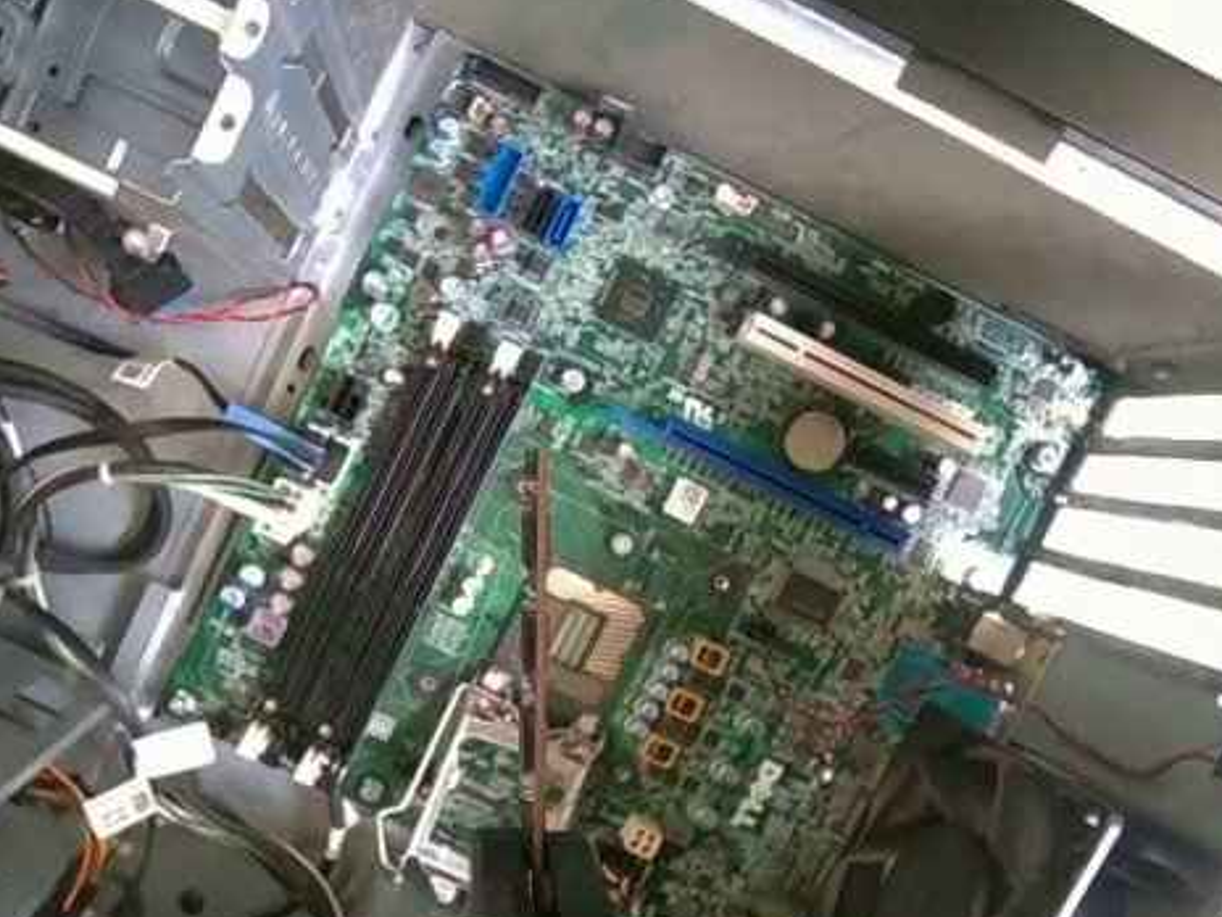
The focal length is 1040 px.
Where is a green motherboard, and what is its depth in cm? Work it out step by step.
Position in the image: (804, 441)
Edges: (305, 395), (991, 718)
Apparent span = sqrt((991 - 305)**2 + (718 - 395)**2) = 758 px
True span ~ 24.8 cm
Distance = focal length * true span / apparent span = 1040 * 24.8 / 758 = 34.0 cm
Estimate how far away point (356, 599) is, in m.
0.350
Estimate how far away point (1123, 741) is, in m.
0.270
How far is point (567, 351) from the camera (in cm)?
34.5
